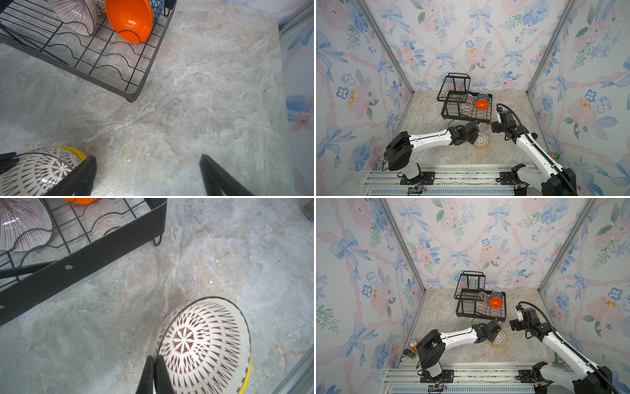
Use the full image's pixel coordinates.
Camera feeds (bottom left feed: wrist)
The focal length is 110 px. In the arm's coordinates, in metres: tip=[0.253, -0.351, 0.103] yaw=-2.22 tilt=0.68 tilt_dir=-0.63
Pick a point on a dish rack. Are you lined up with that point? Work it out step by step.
Dish rack: at (85, 265)
Spot straight below the gripper: (154, 343)
Gap right in the image ≈ -0.097 m
Gap up in the image ≈ 0.106 m
Image right, in the arm's axes = (cos(yaw), sin(yaw)) = (cos(-2.22), sin(-2.22)) = (-0.605, -0.797)
Image up, in the arm's axes = (-sin(yaw), cos(yaw)) = (0.797, -0.605)
Move = gap right × image right + gap up × image up = -0.097 × (-0.605, -0.797) + 0.106 × (0.797, -0.605) = (0.143, 0.013) m
New position = tip + move = (0.253, -0.351) + (0.143, 0.013) = (0.396, -0.338) m
Length of the move = √(0.143² + 0.013²) = 0.144 m
Lined up (within 0.02 m)? 0.144 ≥ 0.02, so no
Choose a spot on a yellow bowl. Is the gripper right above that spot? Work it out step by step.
Yellow bowl: at (248, 378)
Spot straight below the gripper: (154, 343)
Gap right in the image ≈ 0.099 m
Gap up in the image ≈ -0.023 m
Image right, in the arm's axes = (cos(yaw), sin(yaw)) = (cos(-2.22), sin(-2.22)) = (-0.605, -0.797)
Image up, in the arm's axes = (-sin(yaw), cos(yaw)) = (0.797, -0.605)
Move = gap right × image right + gap up × image up = 0.099 × (-0.605, -0.797) + (-0.023) × (0.797, -0.605) = (-0.078, -0.065) m
New position = tip + move = (0.253, -0.351) + (-0.078, -0.065) = (0.175, -0.416) m
Length of the move = √((-0.078)² + (-0.065)²) = 0.102 m
Lined up (within 0.02 m)? 0.102 ≥ 0.02, so no
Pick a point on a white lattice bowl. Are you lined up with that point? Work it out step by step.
White lattice bowl: at (203, 345)
Spot straight below the gripper: (154, 343)
Gap right in the image ≈ 0.065 m
Gap up in the image ≈ 0.004 m
Image right, in the arm's axes = (cos(yaw), sin(yaw)) = (cos(-2.22), sin(-2.22)) = (-0.605, -0.797)
Image up, in the arm's axes = (-sin(yaw), cos(yaw)) = (0.797, -0.605)
Move = gap right × image right + gap up × image up = 0.065 × (-0.605, -0.797) + 0.004 × (0.797, -0.605) = (-0.036, -0.054) m
New position = tip + move = (0.253, -0.351) + (-0.036, -0.054) = (0.217, -0.405) m
Length of the move = √((-0.036)² + (-0.054)²) = 0.065 m
Lined up (within 0.02 m)? 0.065 ≥ 0.02, so no
